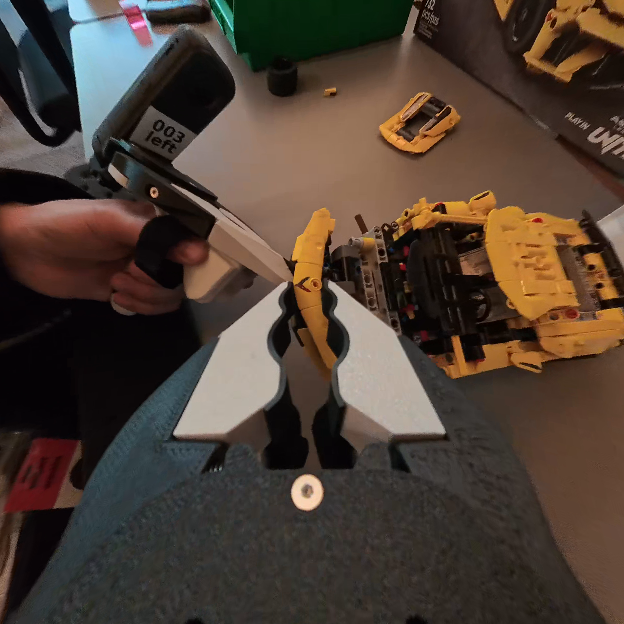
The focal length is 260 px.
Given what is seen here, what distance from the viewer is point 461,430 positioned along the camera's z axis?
6.4cm

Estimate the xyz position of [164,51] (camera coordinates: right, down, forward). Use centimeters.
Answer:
(-9.3, -16.4, 16.4)

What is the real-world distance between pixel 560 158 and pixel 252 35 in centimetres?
43.7

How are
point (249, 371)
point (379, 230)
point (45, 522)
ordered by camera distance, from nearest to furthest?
1. point (249, 371)
2. point (379, 230)
3. point (45, 522)

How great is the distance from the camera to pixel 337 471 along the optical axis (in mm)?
53

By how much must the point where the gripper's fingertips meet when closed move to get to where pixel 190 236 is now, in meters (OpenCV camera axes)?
(-0.074, -0.032, 0.010)

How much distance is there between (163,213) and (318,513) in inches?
7.36

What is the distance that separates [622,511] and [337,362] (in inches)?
11.07

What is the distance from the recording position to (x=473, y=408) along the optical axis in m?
0.069

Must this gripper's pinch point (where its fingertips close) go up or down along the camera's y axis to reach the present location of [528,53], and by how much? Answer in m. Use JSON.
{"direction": "up", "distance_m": 0.309}

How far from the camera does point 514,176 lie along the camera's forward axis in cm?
32.2

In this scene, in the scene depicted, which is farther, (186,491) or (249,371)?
(249,371)

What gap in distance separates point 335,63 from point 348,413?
0.536 metres

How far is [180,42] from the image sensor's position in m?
0.160

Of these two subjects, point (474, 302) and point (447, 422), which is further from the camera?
point (474, 302)

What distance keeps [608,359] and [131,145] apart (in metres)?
0.426

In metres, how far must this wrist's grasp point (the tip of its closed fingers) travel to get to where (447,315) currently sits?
0.082

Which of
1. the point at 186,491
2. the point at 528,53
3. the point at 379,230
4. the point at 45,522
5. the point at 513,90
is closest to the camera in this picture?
the point at 186,491

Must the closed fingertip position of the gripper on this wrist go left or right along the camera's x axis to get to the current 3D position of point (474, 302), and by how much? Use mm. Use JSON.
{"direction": "right", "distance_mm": 100}

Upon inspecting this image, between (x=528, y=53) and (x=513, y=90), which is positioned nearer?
(x=528, y=53)

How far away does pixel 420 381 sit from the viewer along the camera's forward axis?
0.077 m

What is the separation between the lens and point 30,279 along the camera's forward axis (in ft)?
0.608

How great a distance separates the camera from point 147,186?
5.90 inches

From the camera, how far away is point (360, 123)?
35.9 centimetres

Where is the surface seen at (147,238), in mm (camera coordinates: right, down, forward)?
(-98, -44, 156)

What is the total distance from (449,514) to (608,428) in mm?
288

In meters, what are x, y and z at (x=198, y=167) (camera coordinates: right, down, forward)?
(-0.143, -0.182, 0.330)
